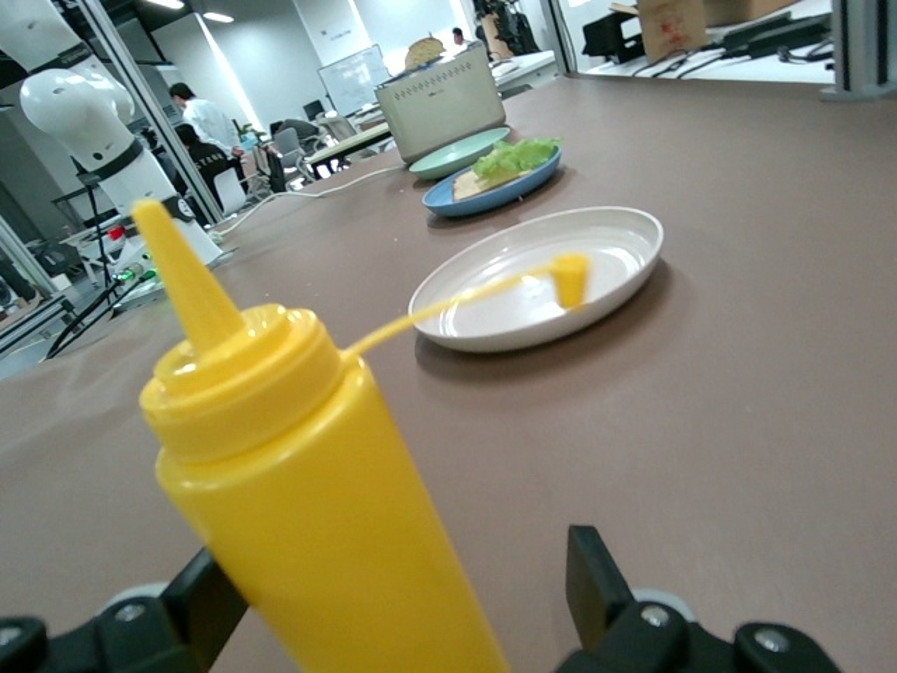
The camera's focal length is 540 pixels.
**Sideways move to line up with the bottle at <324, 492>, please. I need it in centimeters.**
1.2 to the left

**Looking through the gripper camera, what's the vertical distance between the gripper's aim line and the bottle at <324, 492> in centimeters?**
4.1 up

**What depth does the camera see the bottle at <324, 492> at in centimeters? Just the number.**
9.4

